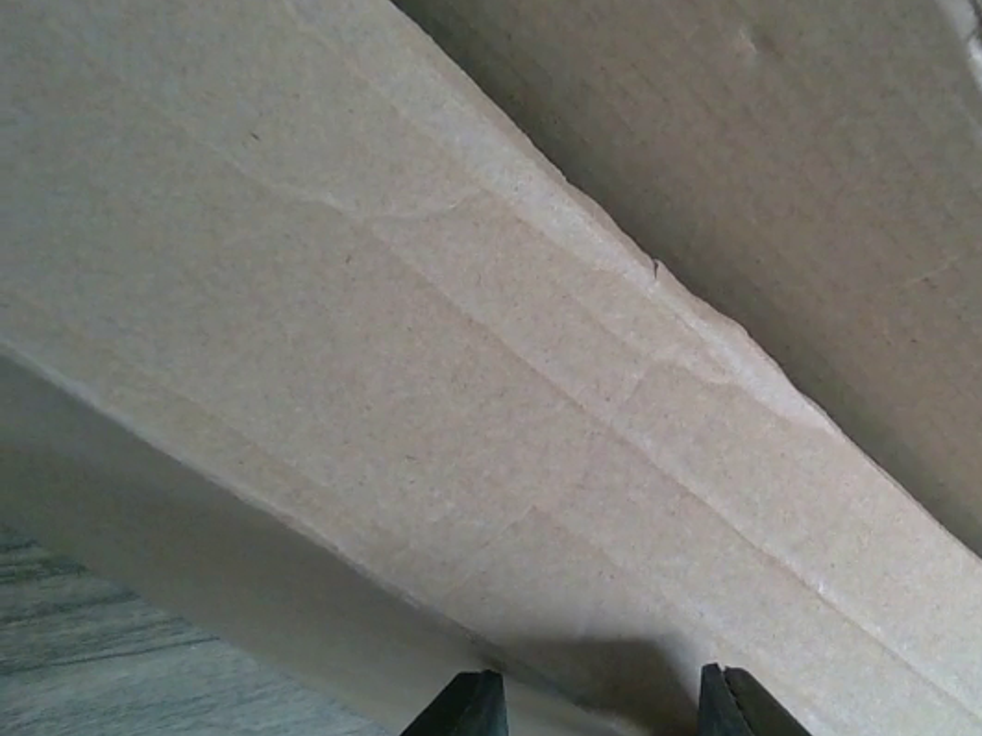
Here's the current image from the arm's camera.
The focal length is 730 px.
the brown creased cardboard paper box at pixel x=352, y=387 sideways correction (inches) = left 1
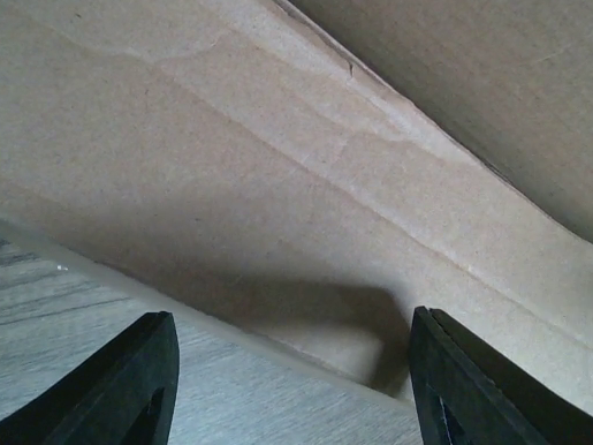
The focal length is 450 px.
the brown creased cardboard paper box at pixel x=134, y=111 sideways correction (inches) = left 1
